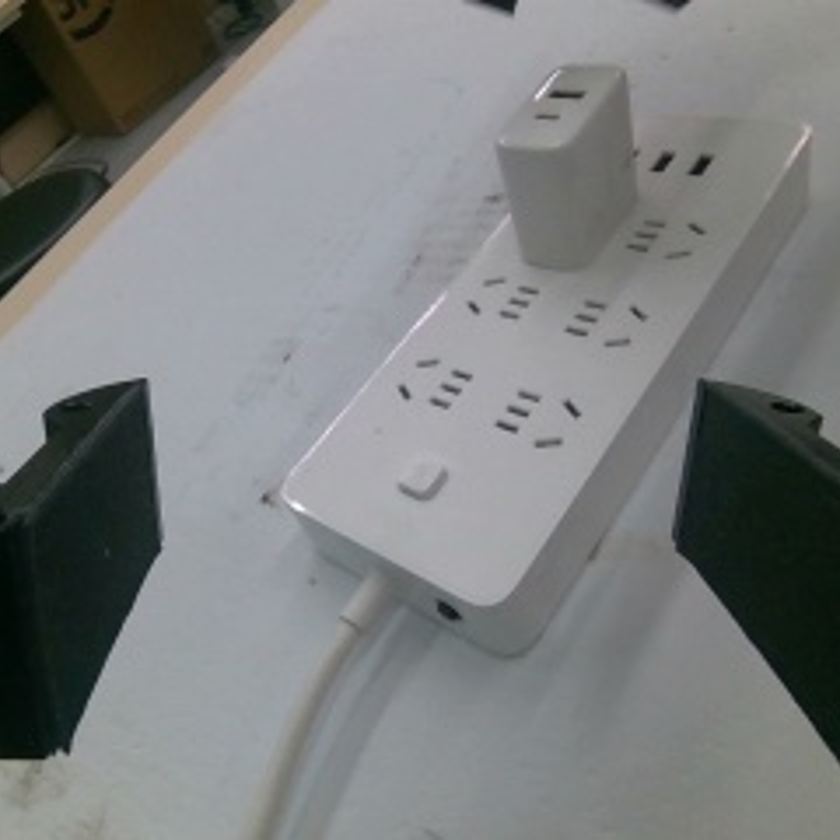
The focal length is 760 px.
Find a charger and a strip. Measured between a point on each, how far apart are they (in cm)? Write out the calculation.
Charger: pixel (565, 166), depth ≈ 23.3 cm
Strip: pixel (554, 383), depth ≈ 23.2 cm
Gap across the image ≈ 6.7 cm
Depth gap = 23.3 − 23.2 = 0.1 cm
Straight-line distance = √(gap across the image² + depth gap²) = √(6.7² + 0.1²) = 6.7 cm
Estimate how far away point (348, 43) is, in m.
0.543
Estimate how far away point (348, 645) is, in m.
0.218
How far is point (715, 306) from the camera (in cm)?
24.0
